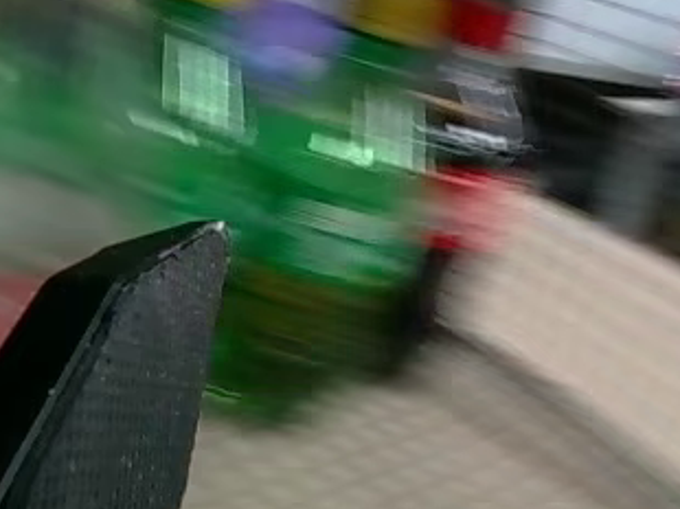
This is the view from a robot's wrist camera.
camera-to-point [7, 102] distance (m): 0.225
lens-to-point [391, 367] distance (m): 0.371
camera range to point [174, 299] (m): 0.088
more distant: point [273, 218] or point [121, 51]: point [273, 218]
